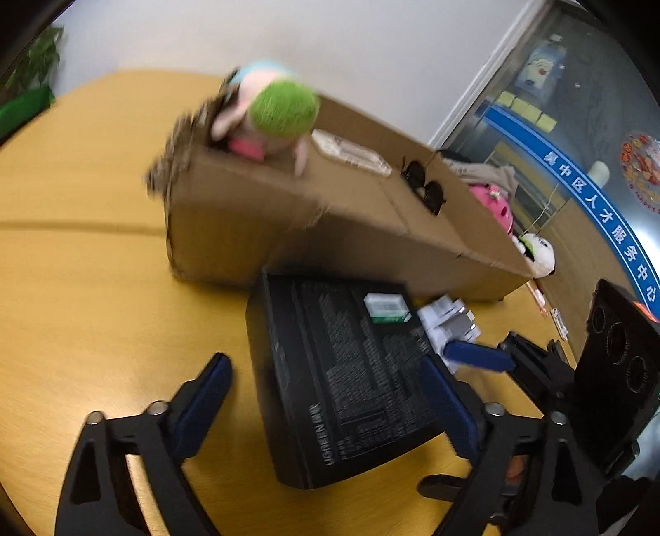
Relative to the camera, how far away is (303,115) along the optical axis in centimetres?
18.9

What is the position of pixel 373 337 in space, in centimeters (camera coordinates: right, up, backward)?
(2.4, -2.7, -12.4)

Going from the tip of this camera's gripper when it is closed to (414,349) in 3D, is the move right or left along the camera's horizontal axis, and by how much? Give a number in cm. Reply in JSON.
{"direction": "right", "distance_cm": 4.9}

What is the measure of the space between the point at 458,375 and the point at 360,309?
0.14 m

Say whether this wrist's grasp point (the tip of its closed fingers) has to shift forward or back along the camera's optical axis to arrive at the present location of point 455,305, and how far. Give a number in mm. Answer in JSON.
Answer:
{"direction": "forward", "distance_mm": 98}

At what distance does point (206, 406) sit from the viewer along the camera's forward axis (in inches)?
3.16

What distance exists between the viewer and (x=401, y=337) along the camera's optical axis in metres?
0.13

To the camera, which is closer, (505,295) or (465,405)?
(465,405)

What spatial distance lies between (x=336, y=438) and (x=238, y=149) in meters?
0.26

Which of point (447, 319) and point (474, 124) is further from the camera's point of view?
point (474, 124)

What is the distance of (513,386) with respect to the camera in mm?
232

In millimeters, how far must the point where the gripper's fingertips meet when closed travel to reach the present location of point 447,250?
98

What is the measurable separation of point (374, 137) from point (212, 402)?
0.49 metres

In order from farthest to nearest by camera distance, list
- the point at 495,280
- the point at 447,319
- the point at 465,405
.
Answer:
the point at 495,280
the point at 447,319
the point at 465,405

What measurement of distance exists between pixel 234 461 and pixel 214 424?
21mm

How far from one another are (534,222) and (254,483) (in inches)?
42.55

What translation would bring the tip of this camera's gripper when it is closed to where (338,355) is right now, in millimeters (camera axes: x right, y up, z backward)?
(5, 3, 22)

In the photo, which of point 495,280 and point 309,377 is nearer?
point 309,377

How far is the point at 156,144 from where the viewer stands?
209 mm

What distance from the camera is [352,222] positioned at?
0.11 m

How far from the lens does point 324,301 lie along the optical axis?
0.12 metres

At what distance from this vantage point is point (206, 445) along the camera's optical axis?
0.305ft

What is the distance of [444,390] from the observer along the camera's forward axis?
3.08 inches

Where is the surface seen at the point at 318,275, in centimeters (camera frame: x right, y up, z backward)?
(-0.4, 0.5, -14.5)

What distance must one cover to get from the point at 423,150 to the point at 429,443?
0.53m

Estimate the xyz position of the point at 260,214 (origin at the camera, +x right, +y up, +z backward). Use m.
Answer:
(-0.027, 0.028, -0.098)

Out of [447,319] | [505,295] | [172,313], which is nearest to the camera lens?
[172,313]
